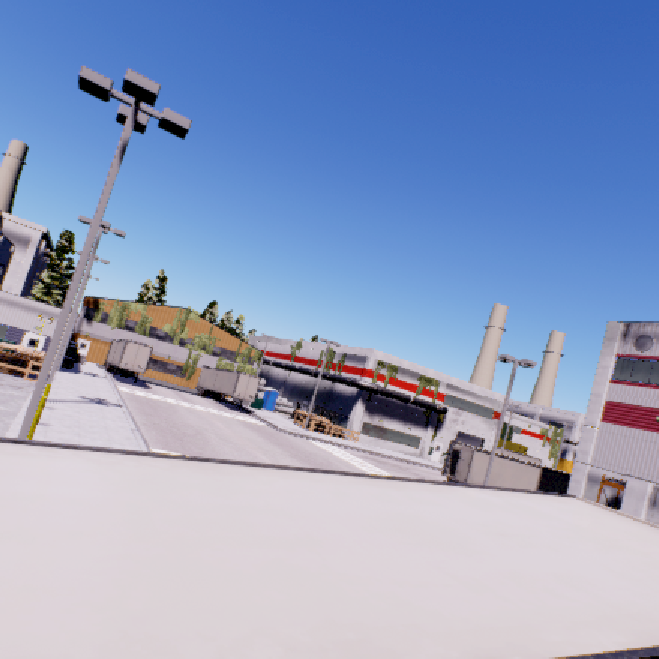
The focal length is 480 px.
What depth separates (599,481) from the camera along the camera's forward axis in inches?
1261

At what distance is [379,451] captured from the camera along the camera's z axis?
52357 mm

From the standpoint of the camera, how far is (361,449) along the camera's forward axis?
48911 millimetres

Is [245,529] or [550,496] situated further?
[550,496]

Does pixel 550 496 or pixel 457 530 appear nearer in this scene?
pixel 457 530

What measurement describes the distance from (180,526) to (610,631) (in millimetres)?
2122

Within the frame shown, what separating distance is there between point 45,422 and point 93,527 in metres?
21.2

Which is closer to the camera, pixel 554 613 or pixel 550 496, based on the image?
pixel 554 613

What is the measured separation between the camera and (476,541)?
10.8ft

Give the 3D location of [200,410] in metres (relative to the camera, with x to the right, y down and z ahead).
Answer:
(-11.83, 7.44, 42.82)

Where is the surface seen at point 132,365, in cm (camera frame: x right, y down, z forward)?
(-1944, 364, 4612)

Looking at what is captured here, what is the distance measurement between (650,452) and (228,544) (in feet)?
114

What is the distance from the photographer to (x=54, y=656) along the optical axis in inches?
50.5

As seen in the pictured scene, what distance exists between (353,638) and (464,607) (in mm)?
725

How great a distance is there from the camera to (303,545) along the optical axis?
251cm

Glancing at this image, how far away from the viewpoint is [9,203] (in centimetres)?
7174

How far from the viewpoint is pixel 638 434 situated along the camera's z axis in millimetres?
31003

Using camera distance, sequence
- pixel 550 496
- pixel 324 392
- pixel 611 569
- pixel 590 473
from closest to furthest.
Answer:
pixel 611 569
pixel 550 496
pixel 590 473
pixel 324 392

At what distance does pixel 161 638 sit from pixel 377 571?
1221mm

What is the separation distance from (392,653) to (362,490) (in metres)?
2.34

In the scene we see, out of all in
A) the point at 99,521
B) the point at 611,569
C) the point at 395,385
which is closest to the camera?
the point at 99,521

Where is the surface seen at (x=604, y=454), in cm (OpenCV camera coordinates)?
(1790, 826, 3237)

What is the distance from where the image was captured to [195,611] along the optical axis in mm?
1666
